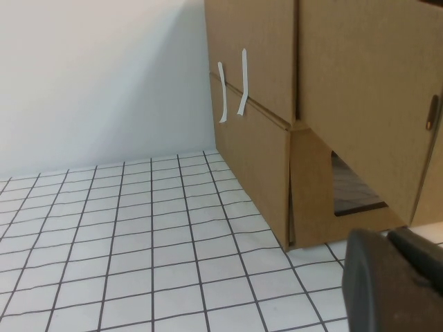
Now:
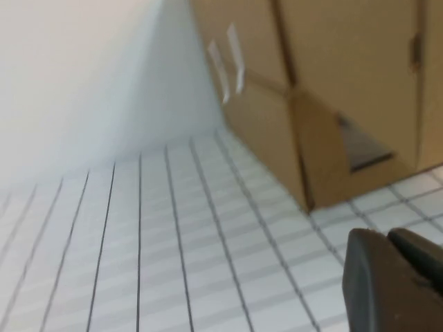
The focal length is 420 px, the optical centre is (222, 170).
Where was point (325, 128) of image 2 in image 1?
[319, 168]
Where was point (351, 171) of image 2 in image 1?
[335, 215]
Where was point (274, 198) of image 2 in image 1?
[255, 228]
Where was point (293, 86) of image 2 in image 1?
[296, 121]
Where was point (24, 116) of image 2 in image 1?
[13, 100]
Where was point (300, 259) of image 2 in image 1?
[274, 295]
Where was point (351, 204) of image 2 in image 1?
[331, 248]
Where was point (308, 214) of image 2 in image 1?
[287, 250]
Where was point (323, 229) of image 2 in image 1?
[300, 270]
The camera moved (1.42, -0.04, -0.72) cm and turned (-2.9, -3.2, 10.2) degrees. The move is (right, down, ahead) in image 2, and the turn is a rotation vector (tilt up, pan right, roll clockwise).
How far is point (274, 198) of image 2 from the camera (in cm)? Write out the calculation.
Match in image 1: (255, 228)
Lens distortion: small
With the camera's turn undone = (255, 228) rotated by (2.9, 3.2, -10.2) degrees = (286, 198)
Parallax in x = 286 - 274 = 12 px
Pixels from centre = 286 - 222 = 64 px
Depth = (focal length × move right - pixels from centre × move ahead) / parallax = (420 × 1.42 - 64 × (-0.72)) / 12 = (596.4 - (-46.08)) / 12 = 642.48 / 12 = 53.5 cm
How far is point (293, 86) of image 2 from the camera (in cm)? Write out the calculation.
Match in image 1: (296, 121)
Lens distortion: small
With the camera's turn undone = (296, 121) rotated by (2.9, 3.2, -10.2) degrees = (309, 84)
Parallax in x = 309 - 293 = 16 px
Pixels from centre = 309 - 222 = 87 px
Depth = (focal length × move right - pixels from centre × move ahead) / parallax = (420 × 1.42 - 87 × (-0.72)) / 16 = (596.4 - (-62.64)) / 16 = 659.04 / 16 = 41.2 cm
